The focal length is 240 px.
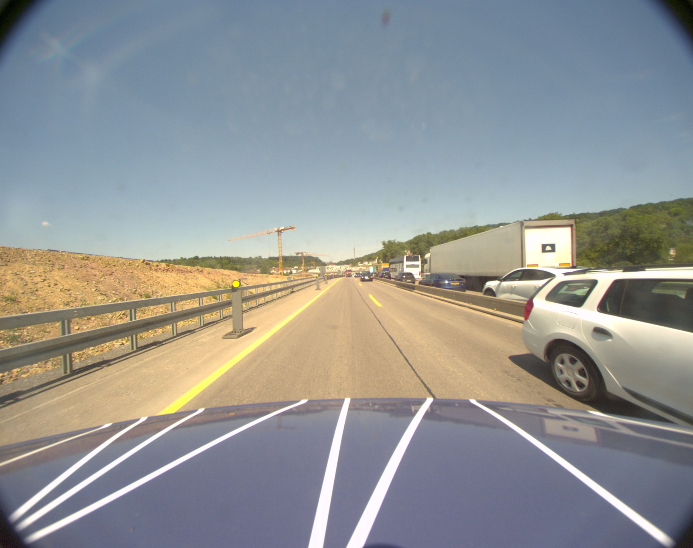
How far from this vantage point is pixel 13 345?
23.0ft

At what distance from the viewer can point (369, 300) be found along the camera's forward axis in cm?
1424

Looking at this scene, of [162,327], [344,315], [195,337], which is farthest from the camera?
[344,315]

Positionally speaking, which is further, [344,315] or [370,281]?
[370,281]

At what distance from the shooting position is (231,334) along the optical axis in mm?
6523

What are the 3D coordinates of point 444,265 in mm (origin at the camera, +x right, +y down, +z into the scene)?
(8723, -1007, 21928)

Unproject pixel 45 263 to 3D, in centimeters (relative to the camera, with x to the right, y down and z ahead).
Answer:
(-1372, -59, 1103)

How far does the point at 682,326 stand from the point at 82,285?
1813 centimetres

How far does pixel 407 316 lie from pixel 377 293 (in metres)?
9.46

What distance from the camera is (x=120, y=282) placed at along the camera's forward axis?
13.0 meters

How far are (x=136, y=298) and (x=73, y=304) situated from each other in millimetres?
2879

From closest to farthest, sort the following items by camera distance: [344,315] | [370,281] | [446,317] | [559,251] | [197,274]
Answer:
1. [446,317]
2. [344,315]
3. [559,251]
4. [197,274]
5. [370,281]

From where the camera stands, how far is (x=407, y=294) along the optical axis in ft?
56.6

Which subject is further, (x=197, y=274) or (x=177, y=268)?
(x=197, y=274)

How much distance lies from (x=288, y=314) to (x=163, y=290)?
32.2 feet

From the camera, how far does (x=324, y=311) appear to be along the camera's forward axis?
1097 cm

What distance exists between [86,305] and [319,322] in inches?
390

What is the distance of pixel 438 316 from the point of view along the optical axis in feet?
28.9

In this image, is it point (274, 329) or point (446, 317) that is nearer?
point (274, 329)

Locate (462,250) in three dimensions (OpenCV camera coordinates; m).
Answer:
(8.71, -2.02, 18.54)

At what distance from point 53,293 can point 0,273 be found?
154cm

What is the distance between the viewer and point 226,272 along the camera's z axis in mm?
27054

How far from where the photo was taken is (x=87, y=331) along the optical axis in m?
9.00
